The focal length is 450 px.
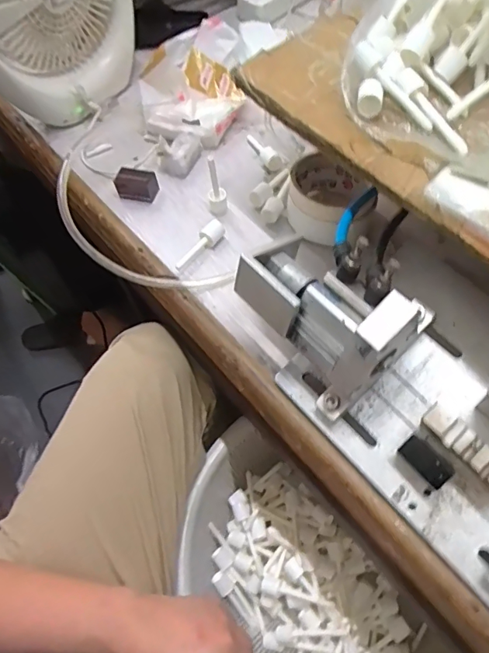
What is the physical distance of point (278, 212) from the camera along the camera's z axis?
0.460 metres

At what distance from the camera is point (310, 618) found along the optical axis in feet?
1.608

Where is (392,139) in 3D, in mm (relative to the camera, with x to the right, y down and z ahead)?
(104, -130, 310)

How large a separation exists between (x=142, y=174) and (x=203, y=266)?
126 mm

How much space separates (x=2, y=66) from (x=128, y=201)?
179 millimetres

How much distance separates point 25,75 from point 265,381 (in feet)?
1.424

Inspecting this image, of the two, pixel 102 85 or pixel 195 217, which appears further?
pixel 102 85

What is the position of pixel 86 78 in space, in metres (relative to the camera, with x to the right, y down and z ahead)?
(-0.184, -0.292, 0.561)

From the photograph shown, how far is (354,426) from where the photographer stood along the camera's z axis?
0.332m

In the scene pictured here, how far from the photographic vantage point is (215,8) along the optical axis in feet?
2.319

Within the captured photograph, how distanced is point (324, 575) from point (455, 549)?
0.837 feet

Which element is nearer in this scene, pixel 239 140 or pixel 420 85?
pixel 420 85

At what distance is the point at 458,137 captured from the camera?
0.307 metres

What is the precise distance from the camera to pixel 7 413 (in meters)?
0.746

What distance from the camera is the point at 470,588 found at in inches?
10.89

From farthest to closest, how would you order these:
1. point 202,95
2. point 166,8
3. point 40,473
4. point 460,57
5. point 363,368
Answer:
point 166,8
point 202,95
point 40,473
point 460,57
point 363,368

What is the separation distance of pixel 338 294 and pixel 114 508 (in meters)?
0.302

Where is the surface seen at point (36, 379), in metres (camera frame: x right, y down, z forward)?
(-0.580, 0.153, 1.334)

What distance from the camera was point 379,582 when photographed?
503 millimetres

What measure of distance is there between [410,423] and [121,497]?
285 millimetres

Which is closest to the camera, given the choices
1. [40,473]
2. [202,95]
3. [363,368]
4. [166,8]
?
[363,368]

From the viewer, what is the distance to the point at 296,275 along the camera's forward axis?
338 mm
